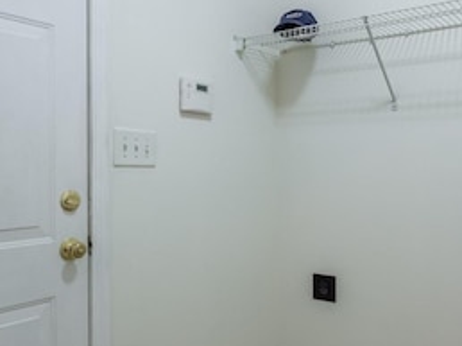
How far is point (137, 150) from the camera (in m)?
1.59
